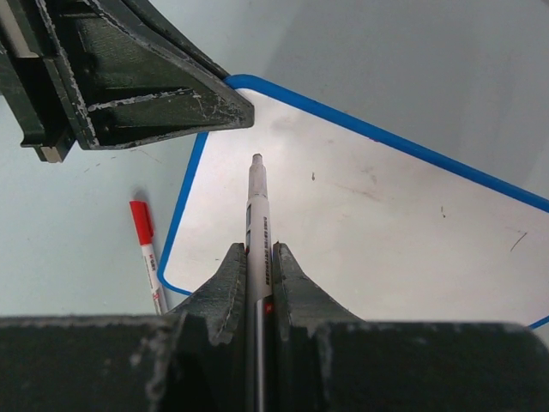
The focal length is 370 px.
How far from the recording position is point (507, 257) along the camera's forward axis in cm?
24.9

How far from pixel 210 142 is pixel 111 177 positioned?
17.1cm

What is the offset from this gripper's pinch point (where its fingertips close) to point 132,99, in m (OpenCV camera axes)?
(-0.061, -0.068, 0.021)

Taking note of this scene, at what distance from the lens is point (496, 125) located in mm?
419

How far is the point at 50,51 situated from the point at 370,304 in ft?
0.90

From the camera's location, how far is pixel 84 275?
13.02 inches

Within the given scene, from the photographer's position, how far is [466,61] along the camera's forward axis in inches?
16.33

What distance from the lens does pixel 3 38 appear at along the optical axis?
13.5 centimetres

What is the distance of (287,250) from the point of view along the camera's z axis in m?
0.13

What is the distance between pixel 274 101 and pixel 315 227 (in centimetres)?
9.7

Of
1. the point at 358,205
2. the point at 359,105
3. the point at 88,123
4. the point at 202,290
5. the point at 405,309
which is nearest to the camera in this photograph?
the point at 202,290

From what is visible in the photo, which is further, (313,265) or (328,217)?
(313,265)

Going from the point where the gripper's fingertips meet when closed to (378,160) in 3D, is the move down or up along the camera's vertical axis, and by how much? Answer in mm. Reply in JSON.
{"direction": "up", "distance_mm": 43}

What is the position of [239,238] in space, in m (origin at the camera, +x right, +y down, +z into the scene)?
(-0.026, 0.024, 0.270)

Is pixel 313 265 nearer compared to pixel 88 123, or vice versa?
pixel 88 123

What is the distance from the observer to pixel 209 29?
362 mm

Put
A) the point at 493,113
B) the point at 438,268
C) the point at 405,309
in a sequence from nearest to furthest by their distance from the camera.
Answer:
the point at 438,268 < the point at 405,309 < the point at 493,113

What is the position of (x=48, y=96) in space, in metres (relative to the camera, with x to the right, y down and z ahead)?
(-0.101, -0.049, 0.160)

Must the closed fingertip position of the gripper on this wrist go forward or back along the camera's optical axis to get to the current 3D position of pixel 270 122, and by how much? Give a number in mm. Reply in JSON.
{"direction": "forward", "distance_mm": 50}

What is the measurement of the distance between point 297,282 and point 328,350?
62 millimetres

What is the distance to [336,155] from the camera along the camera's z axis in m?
0.21

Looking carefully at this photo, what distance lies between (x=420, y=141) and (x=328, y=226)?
0.686 ft

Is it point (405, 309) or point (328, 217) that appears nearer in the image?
point (328, 217)

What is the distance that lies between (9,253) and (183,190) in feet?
0.65

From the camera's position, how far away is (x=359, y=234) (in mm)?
253

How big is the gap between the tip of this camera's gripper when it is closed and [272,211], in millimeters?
99

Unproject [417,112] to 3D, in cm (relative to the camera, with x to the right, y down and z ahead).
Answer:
(15.3, -10.0, 40.1)
